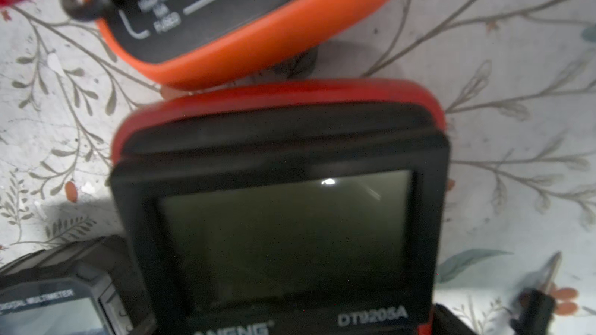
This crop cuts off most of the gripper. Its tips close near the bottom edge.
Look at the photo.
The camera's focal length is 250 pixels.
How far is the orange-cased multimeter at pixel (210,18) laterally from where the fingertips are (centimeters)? left 2.1 cm
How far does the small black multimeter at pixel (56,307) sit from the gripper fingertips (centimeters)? around 10.1 cm
